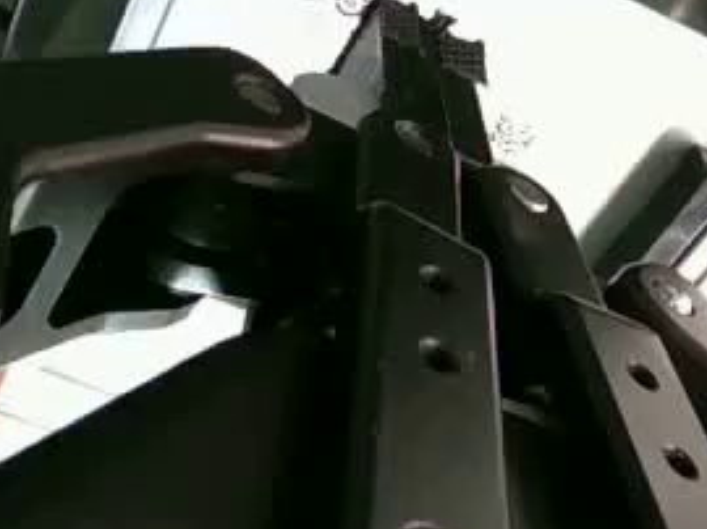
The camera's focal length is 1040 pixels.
**Question:** Answer this for the image: the surface at (532, 412) closer to the camera than the surface at (595, 103)?
**Answer:** yes

**Question:** Answer this for the image: the surface at (140, 525) closer to the camera than the surface at (697, 205)?
**Answer:** yes

**Question:** the depth at the surface at (234, 404)?
**Answer:** The depth is 3.2 inches.

**Question:** Give me the depth of the surface at (58, 208).
**Answer:** Around 3.6 inches.

